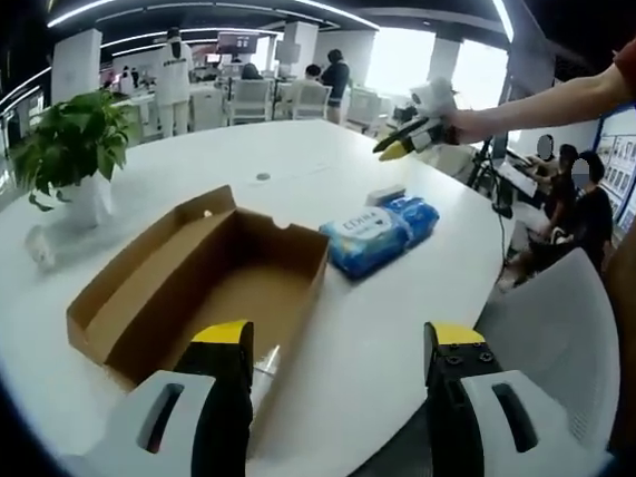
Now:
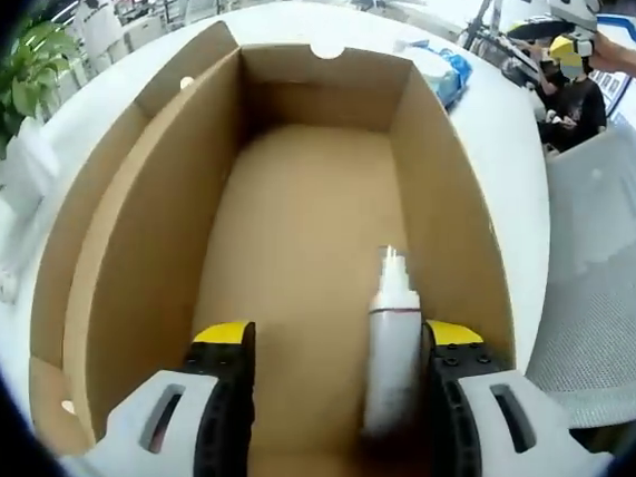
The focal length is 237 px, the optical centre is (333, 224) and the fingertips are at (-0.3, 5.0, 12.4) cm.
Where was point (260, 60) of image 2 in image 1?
[245, 220]
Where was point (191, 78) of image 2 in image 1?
[210, 212]
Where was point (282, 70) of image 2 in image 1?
[257, 229]
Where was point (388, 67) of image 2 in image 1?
[314, 240]
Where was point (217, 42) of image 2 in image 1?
[225, 200]
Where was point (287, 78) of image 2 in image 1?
[260, 233]
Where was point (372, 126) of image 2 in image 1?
[304, 273]
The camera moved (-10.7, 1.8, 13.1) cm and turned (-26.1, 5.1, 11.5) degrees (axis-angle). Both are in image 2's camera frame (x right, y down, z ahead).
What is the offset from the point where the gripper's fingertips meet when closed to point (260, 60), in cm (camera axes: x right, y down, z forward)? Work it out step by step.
Same point in image 1: (245, 220)
Lens distortion: too large to triangulate
Estimated depth ≈ 15.9 cm
Right of the camera ≈ -6.2 cm
Down from the camera ≈ -13.9 cm
From the fingertips = (right, down, depth) - fingertips = (-6.2, -13.9, 15.9) - (-0.3, 5.0, 12.4) = (-5.9, -18.9, 3.5) cm
Would closing now pinch that exact spot? no
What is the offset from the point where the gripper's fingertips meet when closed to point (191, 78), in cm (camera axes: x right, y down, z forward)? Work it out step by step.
Same point in image 1: (210, 212)
Lens distortion: too large to triangulate
Estimated depth ≈ 17.0 cm
Right of the camera ≈ -14.1 cm
Down from the camera ≈ -14.4 cm
From the fingertips = (right, down, depth) - fingertips = (-14.1, -14.4, 17.0) - (-0.3, 5.0, 12.4) = (-13.8, -19.4, 4.6) cm
Would closing now pinch that exact spot? no
